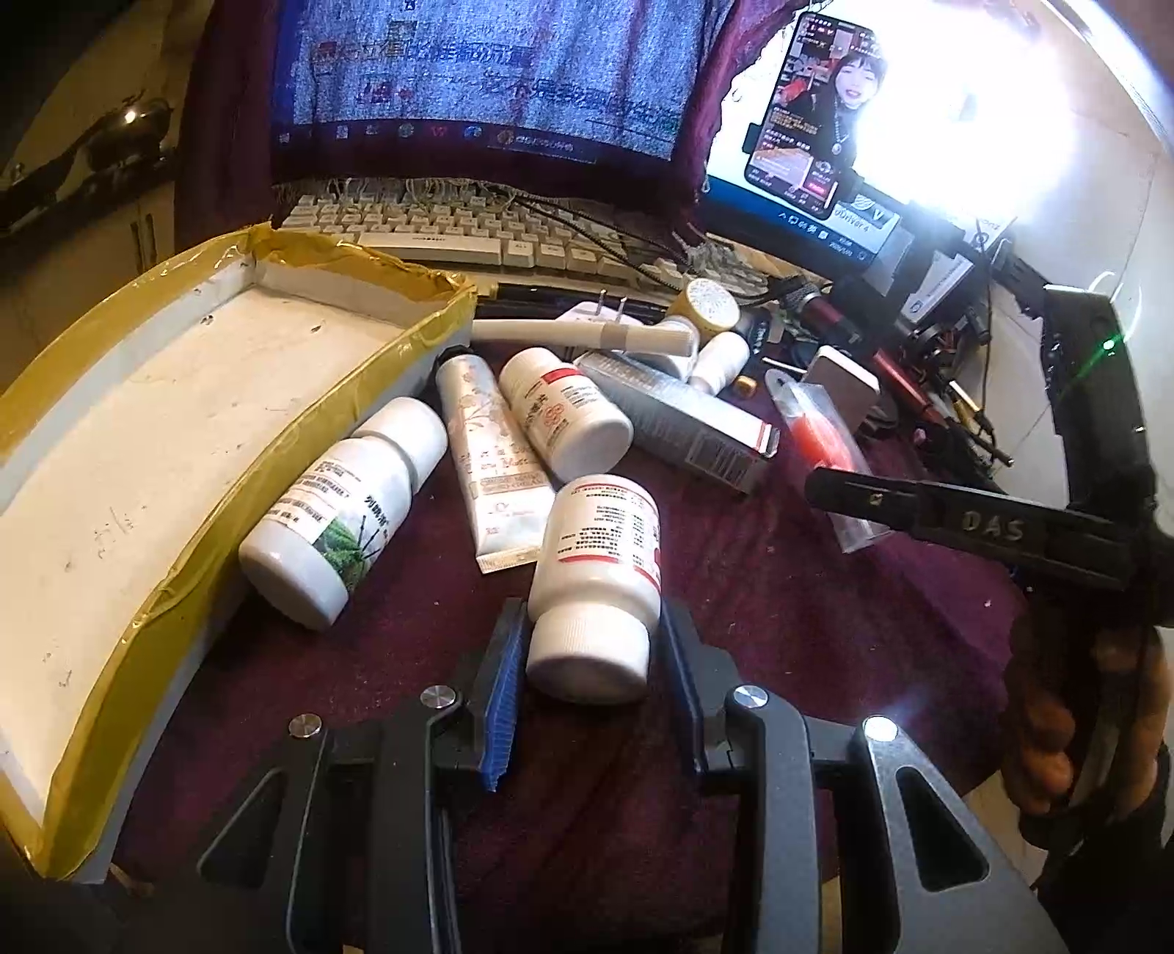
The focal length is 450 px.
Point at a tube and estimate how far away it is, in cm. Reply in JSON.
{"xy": [507, 492], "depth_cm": 15.5}
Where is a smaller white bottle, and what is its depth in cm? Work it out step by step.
Location: (572, 425)
Edge pixels: (529, 439), (595, 385)
Span in pixels = √((595 - 529)² + (439 - 385)²) = 85 px
Real span ≈ 3.2 cm
Distance = focal length · real span / span in pixels = 450 · 3.2 / 85 = 16.9 cm
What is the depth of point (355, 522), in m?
0.109
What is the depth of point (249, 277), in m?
0.208
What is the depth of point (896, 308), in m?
0.259
